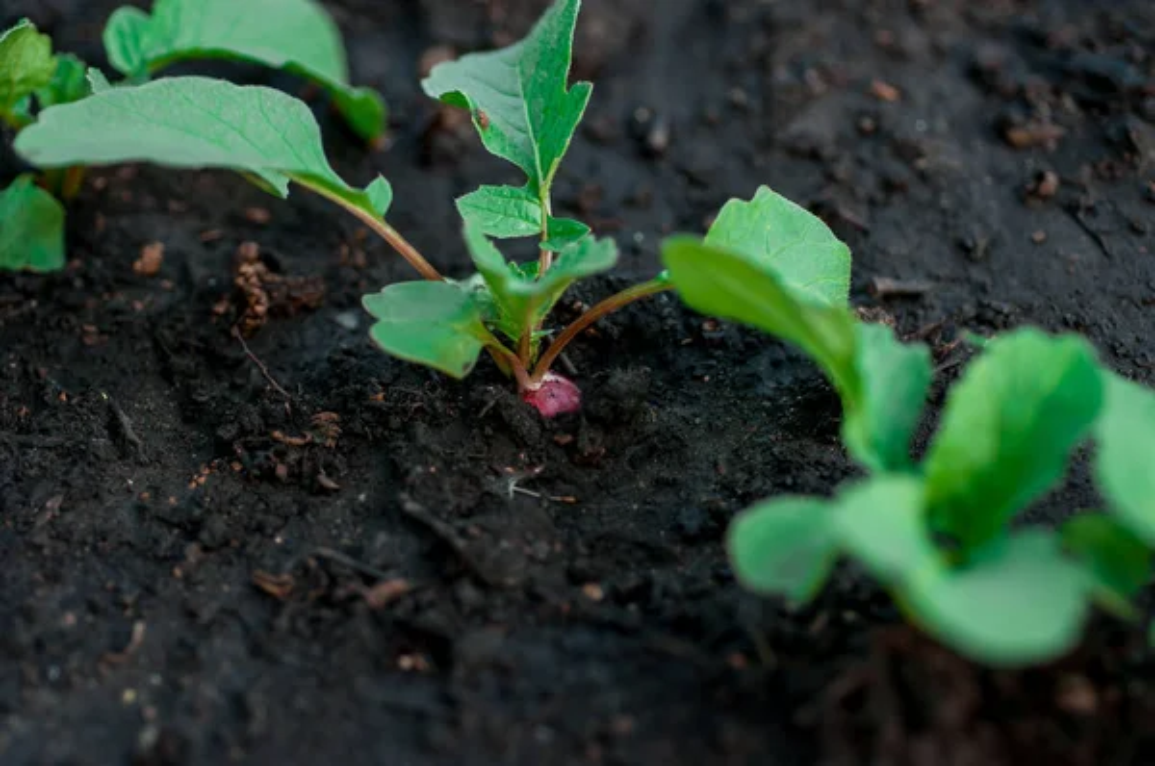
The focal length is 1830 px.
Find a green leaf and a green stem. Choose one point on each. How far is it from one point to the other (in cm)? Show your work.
Green leaf: pixel (193, 135), depth ≈ 32.4 cm
Green stem: pixel (593, 318), depth ≈ 34.4 cm
Gap across the image ≈ 7.8 cm
Depth gap = 34.4 - 32.4 = 2.0 cm
Straight-line distance = √(gap across the image² + depth gap²) = √(7.8² + 2.0²) = 8.1 cm
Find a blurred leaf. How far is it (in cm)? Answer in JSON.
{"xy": [1009, 432], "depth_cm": 28.6}
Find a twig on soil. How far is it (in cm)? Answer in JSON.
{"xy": [264, 370], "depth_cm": 37.6}
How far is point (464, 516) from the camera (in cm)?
33.1
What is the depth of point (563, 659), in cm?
30.4
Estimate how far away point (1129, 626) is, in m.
0.293
